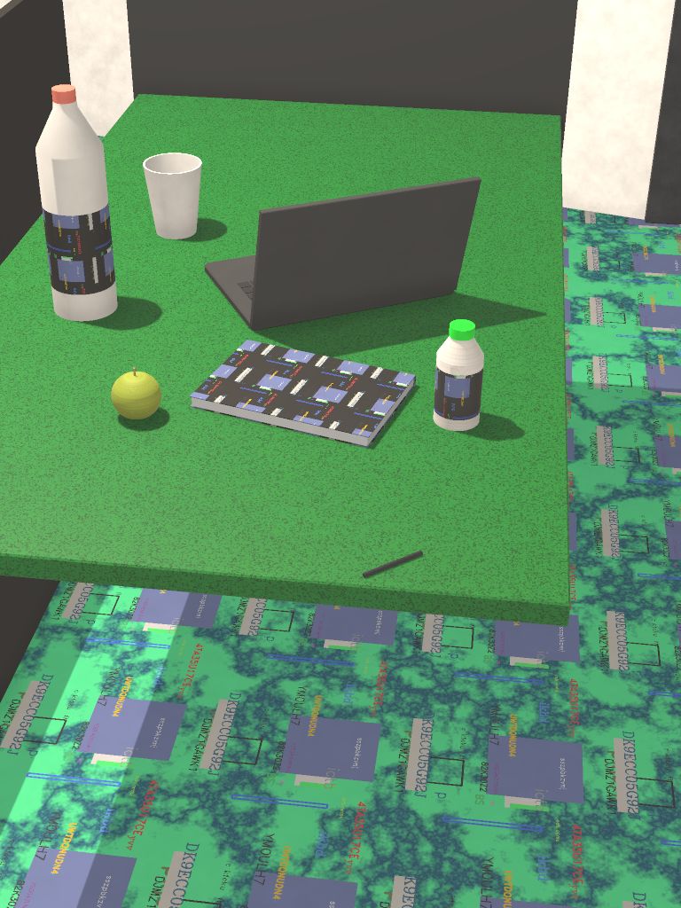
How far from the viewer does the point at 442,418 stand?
162.5 centimetres

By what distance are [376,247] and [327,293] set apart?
0.300ft

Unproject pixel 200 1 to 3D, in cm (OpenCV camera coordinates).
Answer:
(-26.6, -86.1, 257.0)

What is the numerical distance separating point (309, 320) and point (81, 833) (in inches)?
40.60

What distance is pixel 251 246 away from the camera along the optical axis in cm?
207.4

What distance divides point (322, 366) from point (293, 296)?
0.143 metres

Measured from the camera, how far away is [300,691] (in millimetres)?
2619

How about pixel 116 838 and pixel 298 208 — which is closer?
pixel 298 208

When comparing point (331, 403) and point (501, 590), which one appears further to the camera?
point (331, 403)

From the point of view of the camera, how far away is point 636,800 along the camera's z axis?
2.392 meters

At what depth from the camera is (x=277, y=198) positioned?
2237 millimetres

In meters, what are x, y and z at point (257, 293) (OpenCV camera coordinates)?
(-0.110, -0.213, 1.789)

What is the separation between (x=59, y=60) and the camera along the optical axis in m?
2.635

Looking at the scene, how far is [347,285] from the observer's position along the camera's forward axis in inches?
72.55

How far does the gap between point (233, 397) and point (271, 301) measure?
0.207 meters

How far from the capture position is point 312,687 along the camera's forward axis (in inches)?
103.47

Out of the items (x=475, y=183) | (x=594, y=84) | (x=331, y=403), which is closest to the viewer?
(x=331, y=403)
